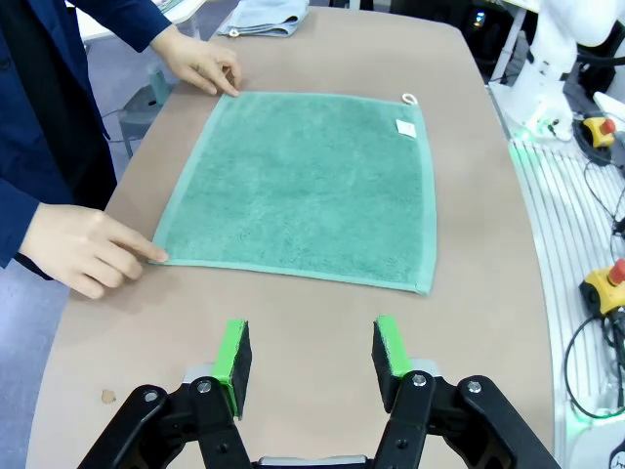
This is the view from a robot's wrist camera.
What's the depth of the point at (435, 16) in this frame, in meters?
1.532

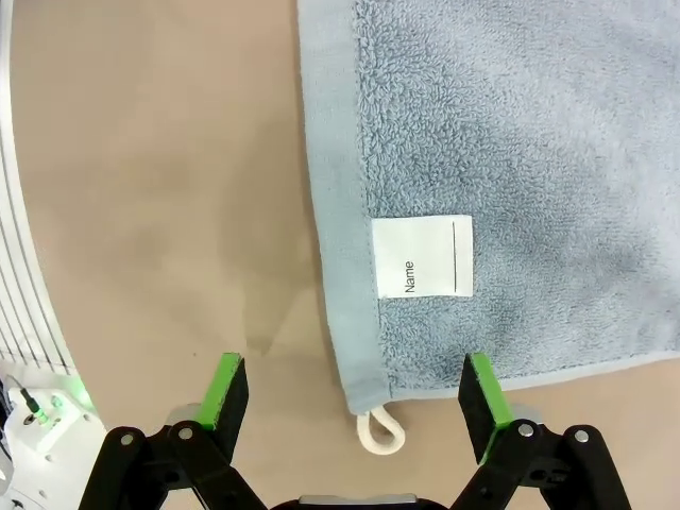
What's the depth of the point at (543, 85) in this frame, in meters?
0.107

